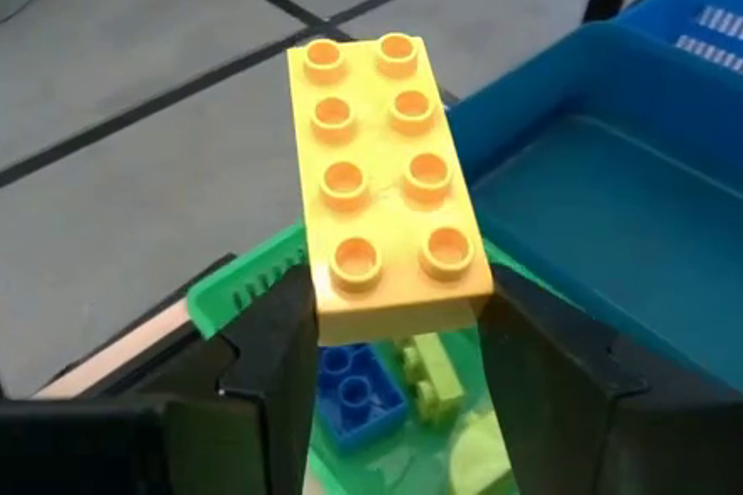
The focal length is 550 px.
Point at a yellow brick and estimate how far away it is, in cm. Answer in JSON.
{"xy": [384, 164], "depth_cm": 10.7}
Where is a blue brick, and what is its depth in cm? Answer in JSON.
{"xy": [353, 382], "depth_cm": 22.3}
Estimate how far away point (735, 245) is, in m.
0.30
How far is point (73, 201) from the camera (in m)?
1.56
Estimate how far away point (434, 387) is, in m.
0.21
